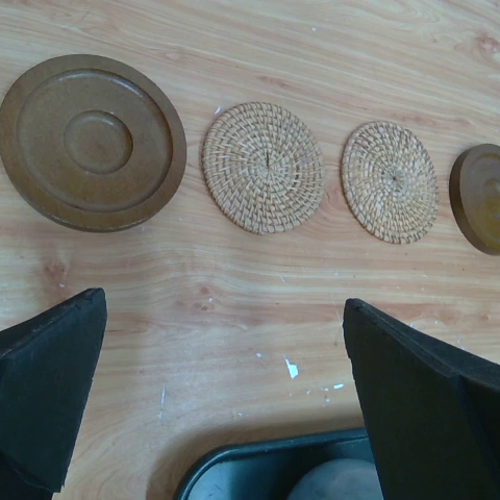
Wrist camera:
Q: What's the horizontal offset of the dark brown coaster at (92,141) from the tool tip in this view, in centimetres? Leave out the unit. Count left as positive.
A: 8.3
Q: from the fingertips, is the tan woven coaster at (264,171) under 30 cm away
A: Yep
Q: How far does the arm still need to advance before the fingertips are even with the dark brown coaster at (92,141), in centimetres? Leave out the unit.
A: 12.7
